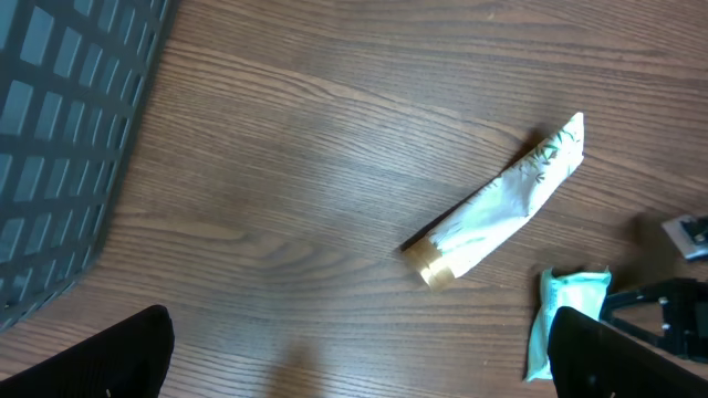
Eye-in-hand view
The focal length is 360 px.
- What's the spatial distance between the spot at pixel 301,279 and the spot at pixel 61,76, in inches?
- 9.5 in
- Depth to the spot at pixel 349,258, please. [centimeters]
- 35.7 cm
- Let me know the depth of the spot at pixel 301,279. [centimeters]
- 35.4 cm
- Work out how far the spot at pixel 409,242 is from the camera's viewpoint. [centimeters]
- 36.3 cm
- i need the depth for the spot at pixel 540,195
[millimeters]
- 321 mm
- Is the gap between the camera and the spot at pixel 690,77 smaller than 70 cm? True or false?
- true
